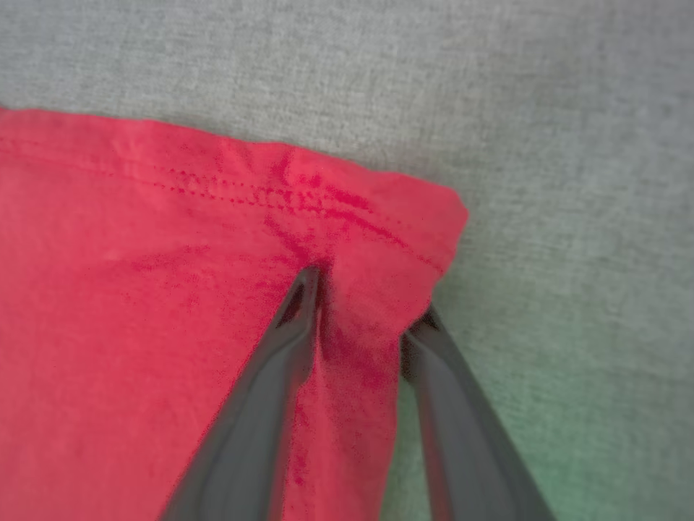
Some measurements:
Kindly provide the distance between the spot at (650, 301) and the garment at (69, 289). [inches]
approx. 6.7 in
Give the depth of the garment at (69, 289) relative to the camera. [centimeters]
approx. 11.6 cm
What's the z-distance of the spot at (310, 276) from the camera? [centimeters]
approx. 9.8 cm
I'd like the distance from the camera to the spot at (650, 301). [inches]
approx. 3.2 in
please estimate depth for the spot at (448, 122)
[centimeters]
approx. 8.9 cm
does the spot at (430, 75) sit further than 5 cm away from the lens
yes
